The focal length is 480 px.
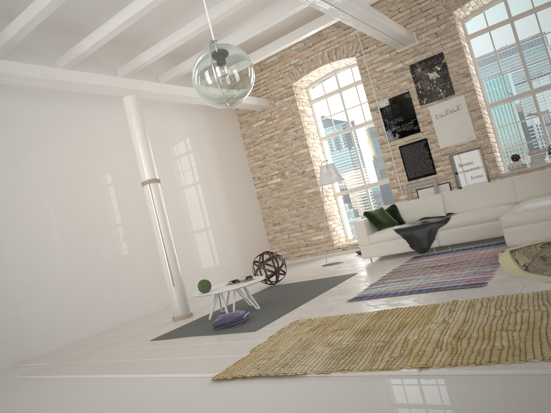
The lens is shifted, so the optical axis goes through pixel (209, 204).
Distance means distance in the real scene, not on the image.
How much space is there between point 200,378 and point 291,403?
1.05 m

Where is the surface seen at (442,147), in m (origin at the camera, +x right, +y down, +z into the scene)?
(4.13, -1.00, 8.50)

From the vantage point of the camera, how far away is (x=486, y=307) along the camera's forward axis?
339cm

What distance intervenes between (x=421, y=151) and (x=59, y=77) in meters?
6.34

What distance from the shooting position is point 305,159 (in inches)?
401

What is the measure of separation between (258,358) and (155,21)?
648 cm

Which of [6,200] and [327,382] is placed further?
[6,200]

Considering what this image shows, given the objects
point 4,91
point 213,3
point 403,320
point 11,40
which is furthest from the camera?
point 213,3

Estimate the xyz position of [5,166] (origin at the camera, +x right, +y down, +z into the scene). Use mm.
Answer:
(-2773, -512, 6530)

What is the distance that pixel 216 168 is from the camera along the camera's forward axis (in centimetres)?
1014

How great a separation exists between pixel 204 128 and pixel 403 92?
394 centimetres

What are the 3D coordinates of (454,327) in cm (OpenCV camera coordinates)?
(158, 80, 310)

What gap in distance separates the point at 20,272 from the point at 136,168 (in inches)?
111

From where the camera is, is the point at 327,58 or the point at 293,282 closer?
the point at 293,282

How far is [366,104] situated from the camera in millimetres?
9978

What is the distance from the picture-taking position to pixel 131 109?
21.4ft

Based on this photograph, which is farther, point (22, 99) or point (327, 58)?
point (327, 58)

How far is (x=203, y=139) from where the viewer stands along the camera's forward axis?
1003 cm

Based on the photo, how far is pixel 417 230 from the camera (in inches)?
271

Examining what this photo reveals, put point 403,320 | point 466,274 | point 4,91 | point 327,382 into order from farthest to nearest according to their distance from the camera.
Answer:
point 4,91 → point 466,274 → point 403,320 → point 327,382

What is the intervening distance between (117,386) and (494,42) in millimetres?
8583

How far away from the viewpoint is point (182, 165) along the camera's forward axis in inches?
367

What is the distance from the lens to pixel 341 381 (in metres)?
2.73
